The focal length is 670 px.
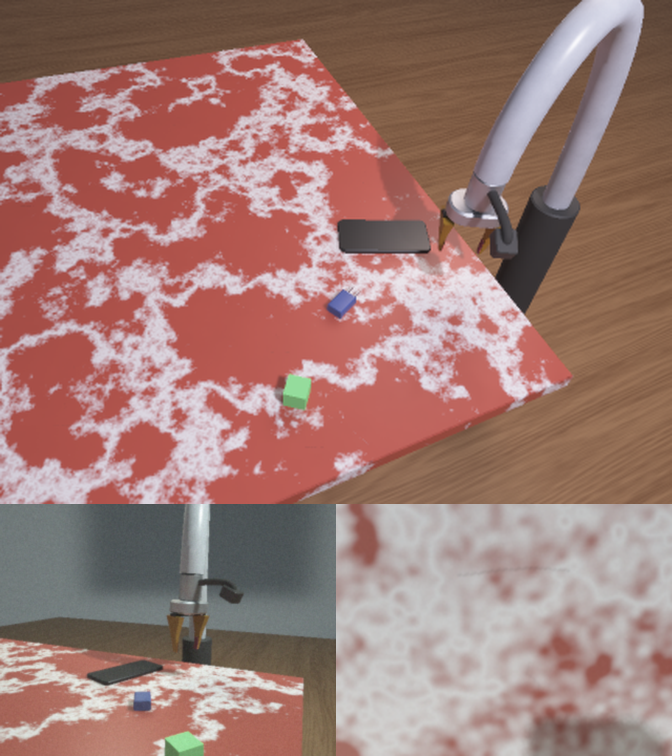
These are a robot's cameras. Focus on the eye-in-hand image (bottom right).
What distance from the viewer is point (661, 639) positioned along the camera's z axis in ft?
0.572

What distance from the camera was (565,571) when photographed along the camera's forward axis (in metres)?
0.165

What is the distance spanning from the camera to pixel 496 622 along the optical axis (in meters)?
0.167

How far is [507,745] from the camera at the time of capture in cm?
17.9

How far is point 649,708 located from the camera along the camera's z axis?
7.12 inches

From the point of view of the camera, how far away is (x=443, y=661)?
0.169 metres

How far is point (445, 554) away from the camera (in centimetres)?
16.0

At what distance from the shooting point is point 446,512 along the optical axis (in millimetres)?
156

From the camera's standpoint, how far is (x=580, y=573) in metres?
0.166
